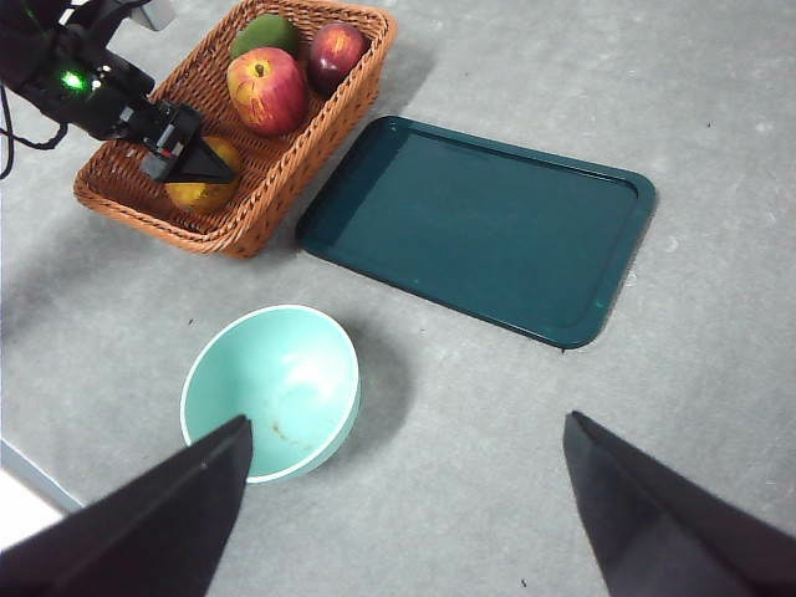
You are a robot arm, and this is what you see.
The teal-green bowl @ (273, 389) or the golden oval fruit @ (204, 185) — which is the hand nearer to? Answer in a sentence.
Of the golden oval fruit @ (204, 185) and the teal-green bowl @ (273, 389), the fingertips are closer to the teal-green bowl.
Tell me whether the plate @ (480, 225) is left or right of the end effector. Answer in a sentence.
Relative to my fingers, the plate @ (480, 225) is on my right.
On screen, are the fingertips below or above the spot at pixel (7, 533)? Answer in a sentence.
In the image, the fingertips are above the spot at pixel (7, 533).
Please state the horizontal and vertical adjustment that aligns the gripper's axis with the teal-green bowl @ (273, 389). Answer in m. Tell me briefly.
It's 0.101m to the left and 0.145m down.
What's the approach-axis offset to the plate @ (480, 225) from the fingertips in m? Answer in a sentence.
Along the tool axis, the plate @ (480, 225) sits beyond the tool tip by 0.342m.
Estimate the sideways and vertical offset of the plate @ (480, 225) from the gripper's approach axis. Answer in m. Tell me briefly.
Move the gripper 0.059m to the right and 0.039m down.
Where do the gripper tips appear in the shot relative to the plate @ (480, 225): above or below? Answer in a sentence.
The gripper tips appear below the plate @ (480, 225) in the shot.
